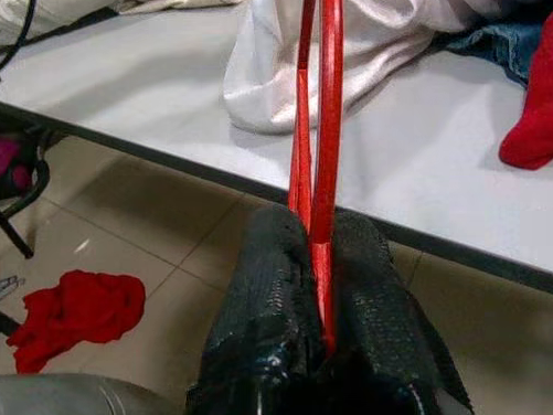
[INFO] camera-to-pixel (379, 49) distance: 332 mm.
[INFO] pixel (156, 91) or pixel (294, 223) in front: Pixel (294, 223).
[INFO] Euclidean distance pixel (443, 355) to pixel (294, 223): 30 mm.
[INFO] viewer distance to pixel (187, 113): 385 mm.
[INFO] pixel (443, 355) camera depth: 61 mm.
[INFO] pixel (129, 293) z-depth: 1138 mm.
